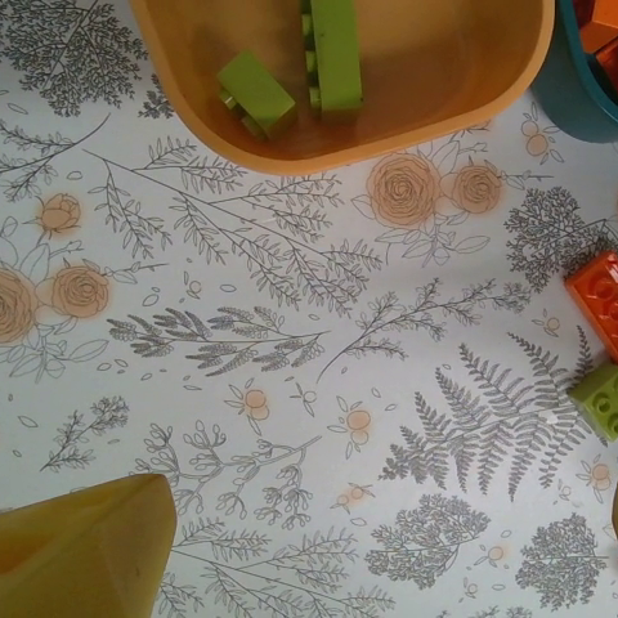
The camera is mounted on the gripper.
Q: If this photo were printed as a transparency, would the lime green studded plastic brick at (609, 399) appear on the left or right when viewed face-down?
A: left
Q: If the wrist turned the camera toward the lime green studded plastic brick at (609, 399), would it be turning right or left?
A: right
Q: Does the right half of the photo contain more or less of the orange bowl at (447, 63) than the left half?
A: more
